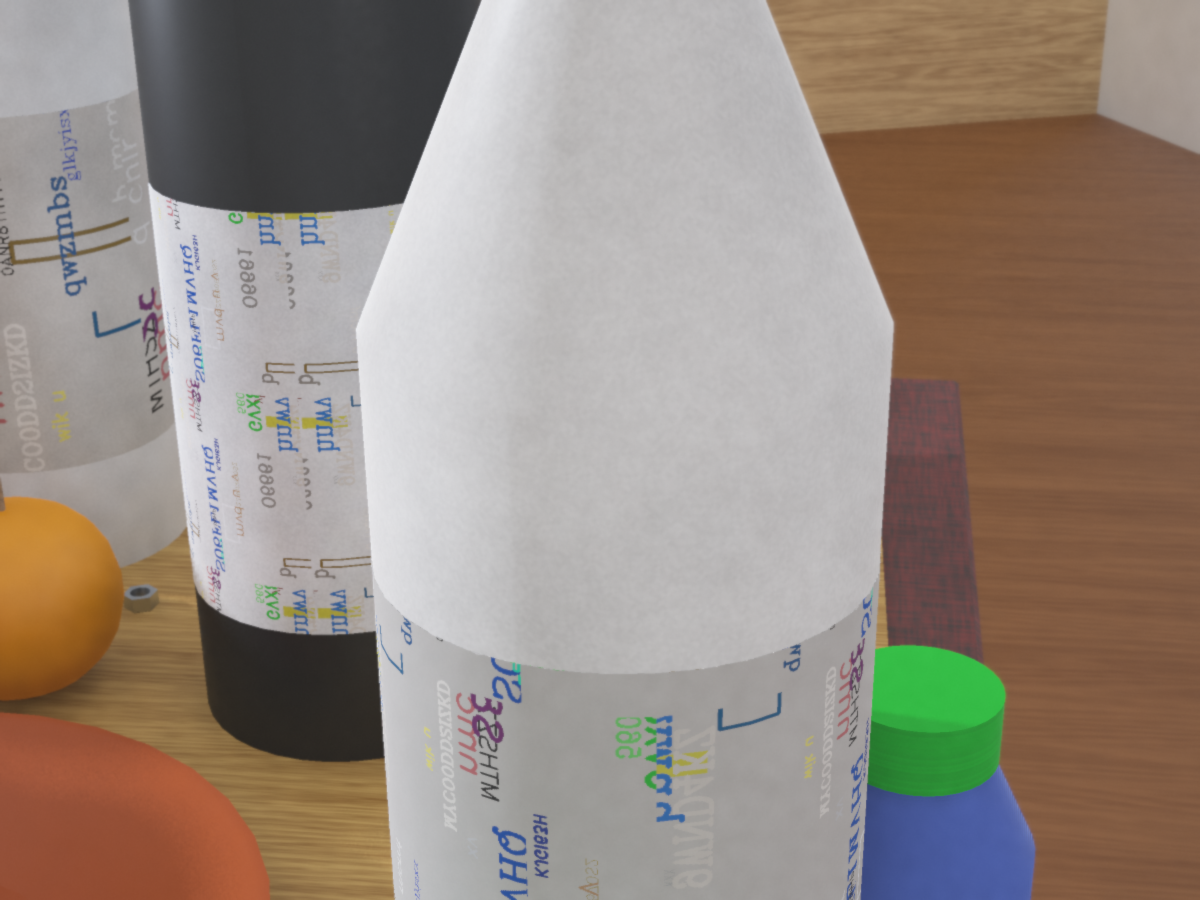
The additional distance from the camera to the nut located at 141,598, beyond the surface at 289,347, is 12.6cm.
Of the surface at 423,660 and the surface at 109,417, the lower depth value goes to the surface at 423,660.
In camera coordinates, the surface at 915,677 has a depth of 31.5cm.
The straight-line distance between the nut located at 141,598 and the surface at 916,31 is 398.9cm.
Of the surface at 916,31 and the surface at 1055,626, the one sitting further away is the surface at 916,31.
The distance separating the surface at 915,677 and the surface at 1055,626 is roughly 176.8cm.
